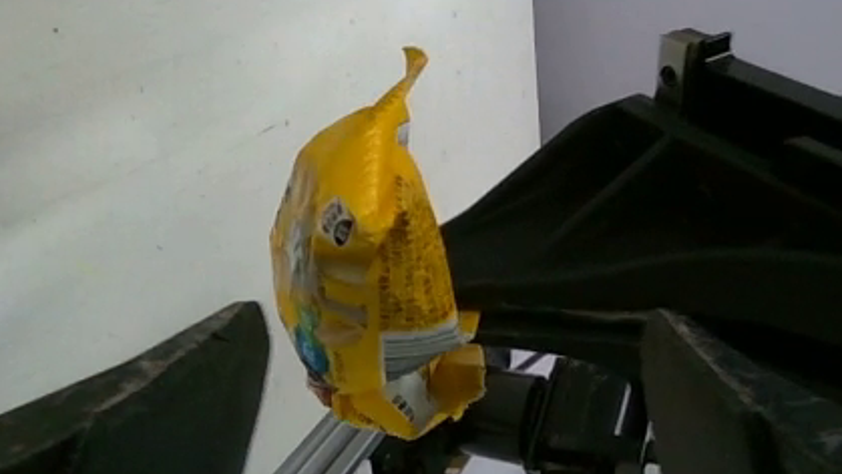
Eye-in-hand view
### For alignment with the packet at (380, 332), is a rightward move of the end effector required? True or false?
false

